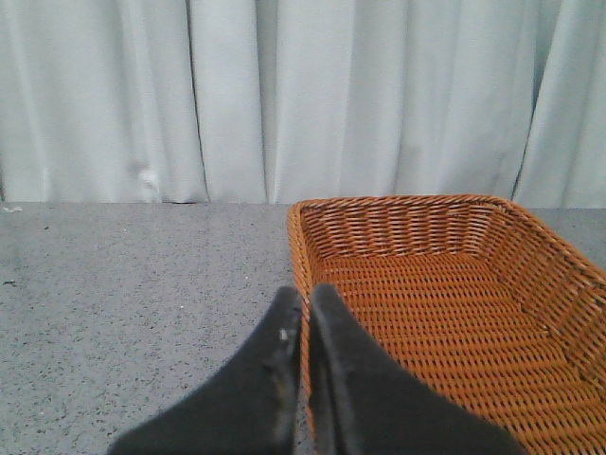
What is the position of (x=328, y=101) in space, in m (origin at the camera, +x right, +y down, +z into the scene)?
(0.031, -0.135, 0.591)

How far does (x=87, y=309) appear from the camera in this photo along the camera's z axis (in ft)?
1.376

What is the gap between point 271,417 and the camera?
58 millimetres

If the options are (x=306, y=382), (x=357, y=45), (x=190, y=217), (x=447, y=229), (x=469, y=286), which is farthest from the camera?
(x=190, y=217)

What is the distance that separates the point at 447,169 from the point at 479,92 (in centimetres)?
10.6

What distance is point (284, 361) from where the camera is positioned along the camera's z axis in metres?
0.076

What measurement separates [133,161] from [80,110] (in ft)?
0.287

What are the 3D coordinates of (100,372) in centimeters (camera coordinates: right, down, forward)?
(-15.0, 12.1, 34.9)

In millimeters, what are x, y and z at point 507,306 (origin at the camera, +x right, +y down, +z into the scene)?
(179, 86, 414)

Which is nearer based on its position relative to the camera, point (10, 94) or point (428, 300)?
point (428, 300)

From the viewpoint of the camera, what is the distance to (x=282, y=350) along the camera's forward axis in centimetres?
7.9

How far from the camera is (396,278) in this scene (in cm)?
45.2

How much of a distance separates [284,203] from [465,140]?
25.4cm

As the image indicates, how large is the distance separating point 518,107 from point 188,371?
49.9 cm

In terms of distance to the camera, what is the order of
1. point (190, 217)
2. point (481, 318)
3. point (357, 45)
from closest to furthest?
point (481, 318) < point (357, 45) < point (190, 217)

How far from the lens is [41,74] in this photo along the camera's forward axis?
0.572 m

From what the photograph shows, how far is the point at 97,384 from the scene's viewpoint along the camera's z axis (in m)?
0.337

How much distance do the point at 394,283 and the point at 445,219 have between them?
10.8cm

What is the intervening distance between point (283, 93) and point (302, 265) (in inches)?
11.57

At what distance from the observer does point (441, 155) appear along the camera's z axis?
624 millimetres

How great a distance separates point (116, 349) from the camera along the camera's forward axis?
372 mm

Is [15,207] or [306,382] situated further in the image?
[15,207]

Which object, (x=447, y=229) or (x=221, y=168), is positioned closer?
(x=447, y=229)
